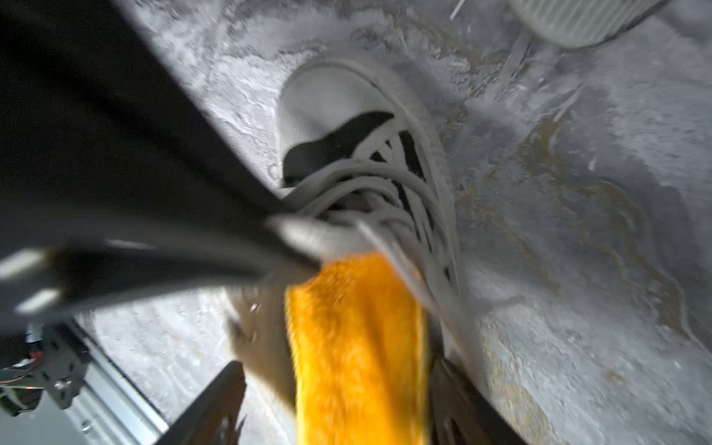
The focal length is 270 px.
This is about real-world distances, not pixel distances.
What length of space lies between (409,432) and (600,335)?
0.129 meters

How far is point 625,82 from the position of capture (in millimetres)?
152

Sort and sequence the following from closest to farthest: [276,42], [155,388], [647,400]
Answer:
[647,400]
[276,42]
[155,388]

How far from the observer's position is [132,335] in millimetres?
255

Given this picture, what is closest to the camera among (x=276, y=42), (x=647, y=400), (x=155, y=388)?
(x=647, y=400)

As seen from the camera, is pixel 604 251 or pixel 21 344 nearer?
pixel 604 251

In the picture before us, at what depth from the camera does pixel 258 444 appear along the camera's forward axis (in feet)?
0.693

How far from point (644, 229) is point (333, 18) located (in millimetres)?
222

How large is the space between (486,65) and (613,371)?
0.175 m

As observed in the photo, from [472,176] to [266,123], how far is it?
153 millimetres

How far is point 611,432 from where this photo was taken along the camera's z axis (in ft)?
0.504

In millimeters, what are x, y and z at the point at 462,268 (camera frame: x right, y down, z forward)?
(65, 26, 172)

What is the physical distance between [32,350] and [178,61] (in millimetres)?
335

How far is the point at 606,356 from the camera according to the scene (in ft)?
0.505

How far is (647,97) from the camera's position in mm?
150

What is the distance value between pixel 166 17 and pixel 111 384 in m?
0.341

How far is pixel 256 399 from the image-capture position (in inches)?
8.30

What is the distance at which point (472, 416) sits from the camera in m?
0.071

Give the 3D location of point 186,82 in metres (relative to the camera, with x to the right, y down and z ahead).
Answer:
(-0.149, -0.114, 0.228)

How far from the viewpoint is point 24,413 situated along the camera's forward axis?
298mm

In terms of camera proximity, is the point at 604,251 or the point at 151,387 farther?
the point at 151,387

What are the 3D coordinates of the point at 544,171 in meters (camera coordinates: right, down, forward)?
(0.107, -0.027, 0.161)

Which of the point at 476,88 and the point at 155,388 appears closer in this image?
the point at 476,88
